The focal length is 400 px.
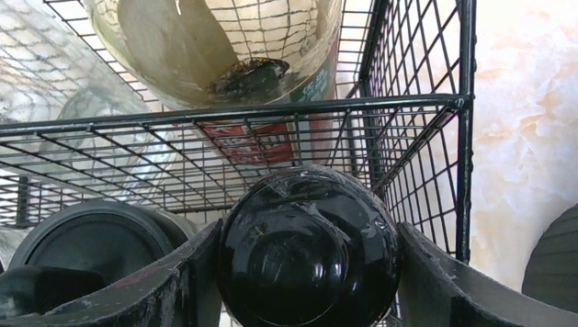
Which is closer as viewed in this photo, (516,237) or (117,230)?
(117,230)

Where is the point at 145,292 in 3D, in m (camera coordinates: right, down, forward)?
(-0.030, 0.027, 0.084)

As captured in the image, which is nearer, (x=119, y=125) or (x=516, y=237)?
(x=119, y=125)

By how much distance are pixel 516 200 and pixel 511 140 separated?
0.05 meters

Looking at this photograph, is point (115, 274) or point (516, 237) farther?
point (516, 237)

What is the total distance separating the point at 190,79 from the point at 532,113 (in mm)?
289

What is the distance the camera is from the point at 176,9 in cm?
9.1

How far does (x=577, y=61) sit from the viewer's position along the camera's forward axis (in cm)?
30.3

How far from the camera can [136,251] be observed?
14.5 centimetres

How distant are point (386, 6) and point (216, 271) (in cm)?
14.9

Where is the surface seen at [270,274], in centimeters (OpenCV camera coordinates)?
(-0.5, 3.1, 11.2)

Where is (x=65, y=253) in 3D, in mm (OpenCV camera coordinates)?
(-79, 32, 146)

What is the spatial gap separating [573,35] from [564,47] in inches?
0.57

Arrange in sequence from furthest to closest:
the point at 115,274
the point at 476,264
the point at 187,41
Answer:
the point at 476,264
the point at 115,274
the point at 187,41

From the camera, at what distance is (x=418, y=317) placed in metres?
0.11

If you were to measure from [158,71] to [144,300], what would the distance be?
5.5 cm

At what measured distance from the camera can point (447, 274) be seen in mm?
92

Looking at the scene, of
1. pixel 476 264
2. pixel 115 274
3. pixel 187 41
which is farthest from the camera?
pixel 476 264

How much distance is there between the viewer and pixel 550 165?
0.28 m

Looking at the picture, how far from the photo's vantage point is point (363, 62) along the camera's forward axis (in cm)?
25.8

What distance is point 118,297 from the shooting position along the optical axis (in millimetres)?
84

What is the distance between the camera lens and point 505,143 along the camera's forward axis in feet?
0.95
